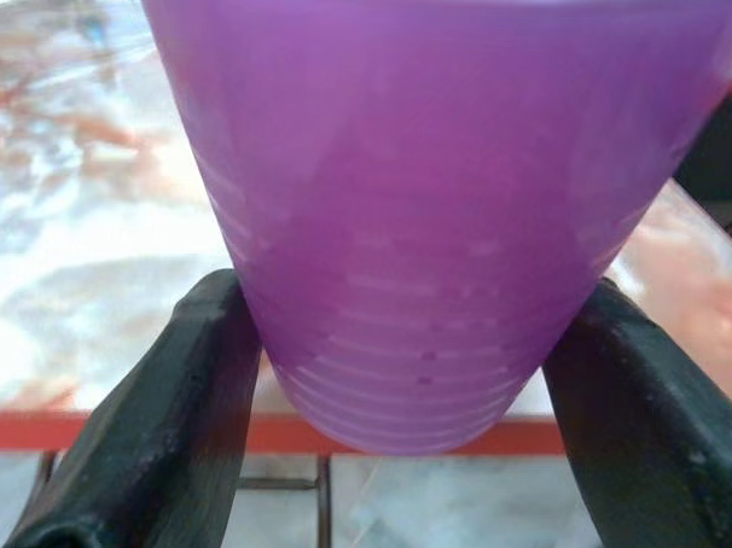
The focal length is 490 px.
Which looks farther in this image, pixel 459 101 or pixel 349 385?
pixel 349 385

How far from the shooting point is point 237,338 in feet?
0.250

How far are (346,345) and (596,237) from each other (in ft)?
0.111

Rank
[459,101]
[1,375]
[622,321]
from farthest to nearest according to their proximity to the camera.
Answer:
[1,375], [622,321], [459,101]

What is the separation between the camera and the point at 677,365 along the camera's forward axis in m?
0.064

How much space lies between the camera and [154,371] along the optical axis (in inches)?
2.49

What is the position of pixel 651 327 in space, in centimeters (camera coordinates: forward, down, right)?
(7.1, 0.8, 4.1)

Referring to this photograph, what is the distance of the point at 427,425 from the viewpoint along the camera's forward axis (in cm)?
8.3

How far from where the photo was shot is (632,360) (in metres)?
0.066

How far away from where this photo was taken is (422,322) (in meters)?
0.061

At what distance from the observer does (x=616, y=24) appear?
43mm

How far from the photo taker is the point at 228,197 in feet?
0.195

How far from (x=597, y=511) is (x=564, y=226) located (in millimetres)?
44

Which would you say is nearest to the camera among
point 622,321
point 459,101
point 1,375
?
point 459,101

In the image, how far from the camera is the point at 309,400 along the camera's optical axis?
3.45 inches

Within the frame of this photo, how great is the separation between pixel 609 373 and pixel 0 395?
145 millimetres

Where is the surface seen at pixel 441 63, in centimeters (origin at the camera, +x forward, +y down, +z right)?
(4.5, -1.9, 0.7)

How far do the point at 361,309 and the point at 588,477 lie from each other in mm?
44

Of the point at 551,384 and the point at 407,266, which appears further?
the point at 551,384

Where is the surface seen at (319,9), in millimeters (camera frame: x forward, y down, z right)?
(44, -24, -4)

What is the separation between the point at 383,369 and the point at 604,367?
31mm

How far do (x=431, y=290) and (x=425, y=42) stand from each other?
26 mm
